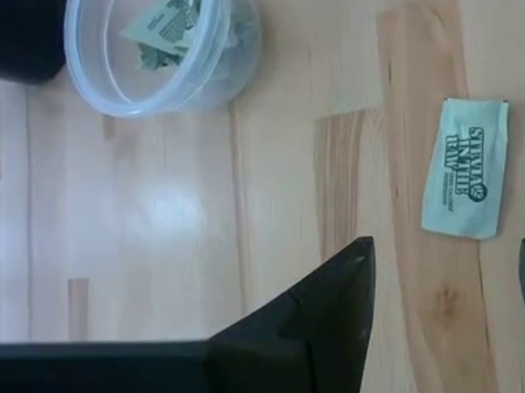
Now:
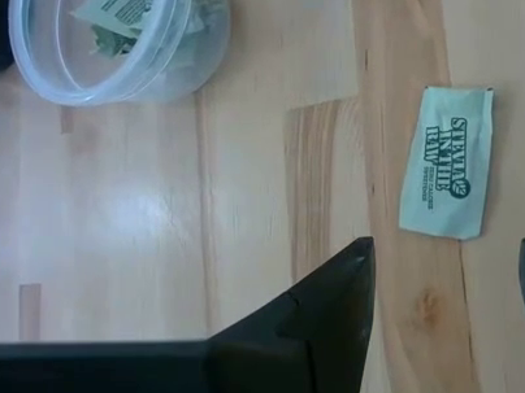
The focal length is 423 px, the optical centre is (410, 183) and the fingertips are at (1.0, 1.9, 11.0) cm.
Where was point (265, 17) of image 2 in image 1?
[294, 32]
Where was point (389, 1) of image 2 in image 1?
[411, 19]
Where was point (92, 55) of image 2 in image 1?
[138, 69]
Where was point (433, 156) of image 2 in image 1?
[453, 162]
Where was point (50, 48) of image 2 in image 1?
[98, 63]
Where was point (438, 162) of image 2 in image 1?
[457, 168]
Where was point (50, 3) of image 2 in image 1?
[98, 20]
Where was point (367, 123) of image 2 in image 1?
[390, 132]
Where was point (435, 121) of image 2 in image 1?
[454, 130]
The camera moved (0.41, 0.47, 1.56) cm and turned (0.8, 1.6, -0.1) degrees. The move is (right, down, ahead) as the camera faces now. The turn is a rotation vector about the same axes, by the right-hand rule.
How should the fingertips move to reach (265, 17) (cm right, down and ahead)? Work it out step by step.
In image 1: (294, 32)
Lens distortion: small
With the camera's turn undone = (294, 32) rotated by (-0.8, -1.6, 0.1) degrees = (282, 37)
Shift in y = 37 - 17 = 20 px
Pixels from centre = 37 - 183 = -146 px
Depth = (focal length · move down - pixels from centre · move ahead) / shift = (423 · 0.47 - (-146) · 1.56) / 20 = (198.81 - (-227.76)) / 20 = 426.57 / 20 = 21.3 cm
Right of the camera = (x - centre x) · depth / focal length = (265 - 410) · 21.3 / 423 = -7.3 cm
Down from the camera = (y - centre y) · depth / focal length = (17 - 183) · 21.3 / 423 = -8.4 cm
From the fingertips = (right, down, depth) - fingertips = (-7.3, -8.4, 21.3) - (1.0, 1.9, 11.0) = (-8.3, -10.3, 10.3) cm
Between the fingers? no
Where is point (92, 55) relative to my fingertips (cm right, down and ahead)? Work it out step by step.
In image 1: (138, 69)
Lens distortion: small
With the camera's turn undone = (138, 69) rotated by (-0.8, -1.6, 0.1) degrees = (122, 73)
Shift in x = 122 - 92 = 30 px
Pixels from centre = 122 - 410 = -288 px
Depth = (focal length · move right - pixels from centre · move ahead) / shift = (423 · 0.41 - (-288) · 1.56) / 30 = (173.43 - (-449.28)) / 30 = 622.71 / 30 = 20.8 cm
Right of the camera ≈ -15.9 cm
Down from the camera ≈ -6.4 cm
From the fingertips = (right, down, depth) - fingertips = (-15.9, -6.4, 20.8) - (1.0, 1.9, 11.0) = (-16.9, -8.3, 9.8) cm
Between the fingers? no
